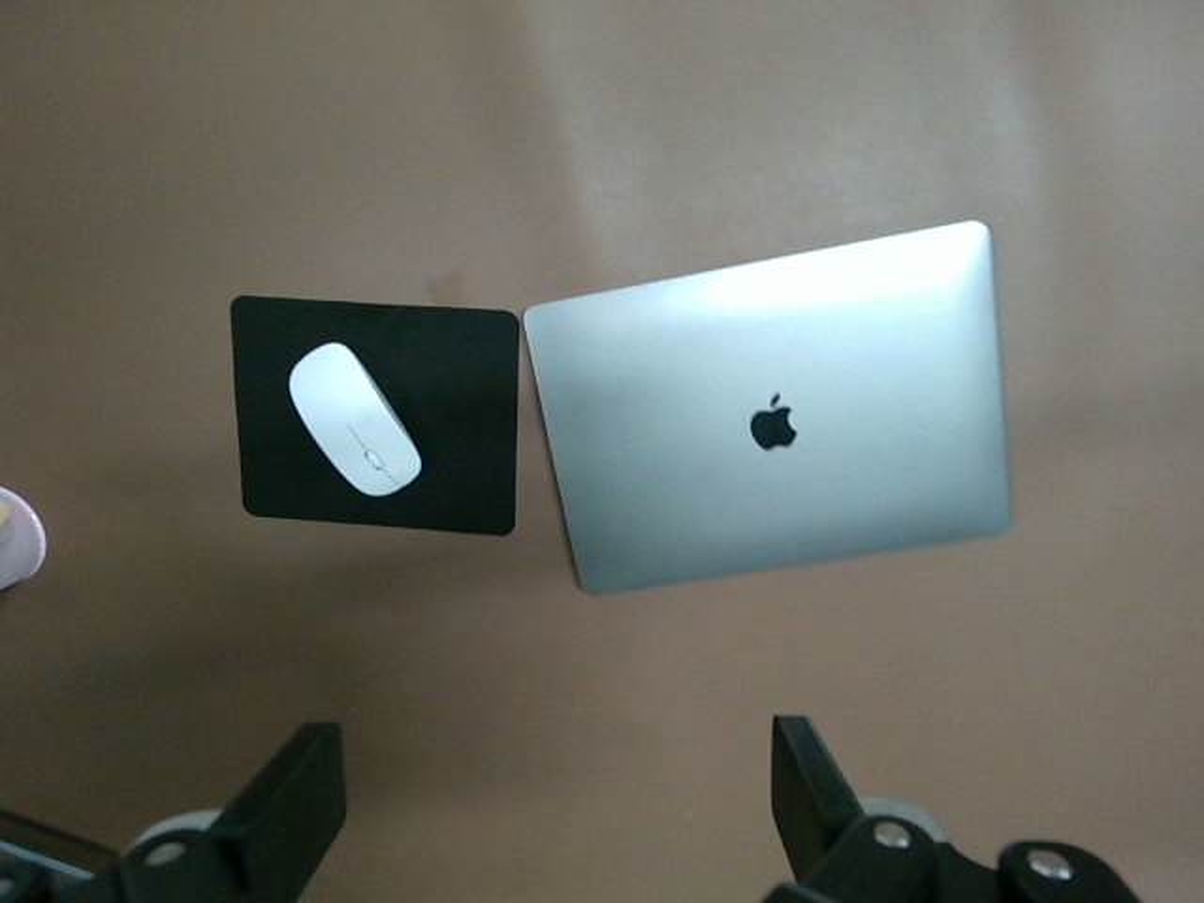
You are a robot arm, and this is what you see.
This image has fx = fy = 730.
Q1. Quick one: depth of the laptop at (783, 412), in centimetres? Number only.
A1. 49.0

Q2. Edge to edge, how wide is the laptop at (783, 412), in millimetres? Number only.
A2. 208

